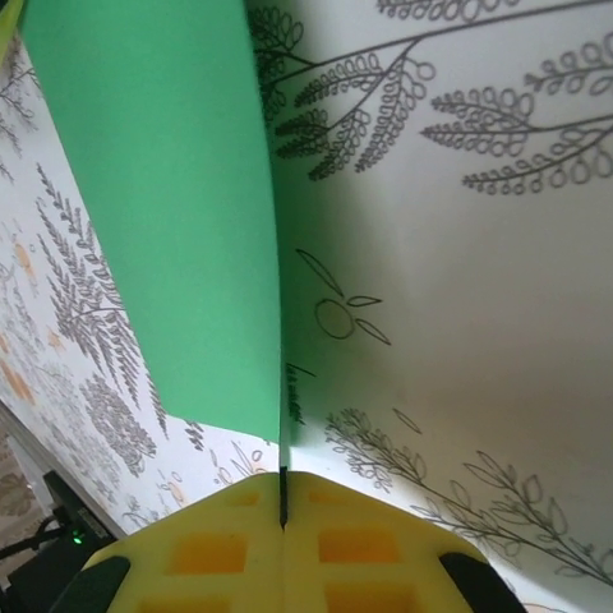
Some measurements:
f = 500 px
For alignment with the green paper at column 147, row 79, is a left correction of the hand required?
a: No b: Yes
b

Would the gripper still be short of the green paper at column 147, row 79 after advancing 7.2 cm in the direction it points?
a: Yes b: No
b

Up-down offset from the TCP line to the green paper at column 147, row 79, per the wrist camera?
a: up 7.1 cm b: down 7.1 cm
a

